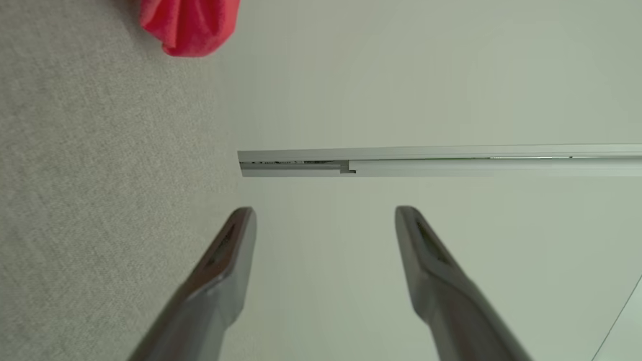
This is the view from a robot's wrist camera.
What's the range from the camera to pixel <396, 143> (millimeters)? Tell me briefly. It's 739 mm away.
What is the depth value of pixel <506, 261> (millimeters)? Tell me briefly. Roughly 872 mm.
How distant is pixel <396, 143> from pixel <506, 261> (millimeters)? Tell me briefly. Around 442 mm, point to point.
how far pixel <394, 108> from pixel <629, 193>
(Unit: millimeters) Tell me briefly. That's roughly 582 mm.
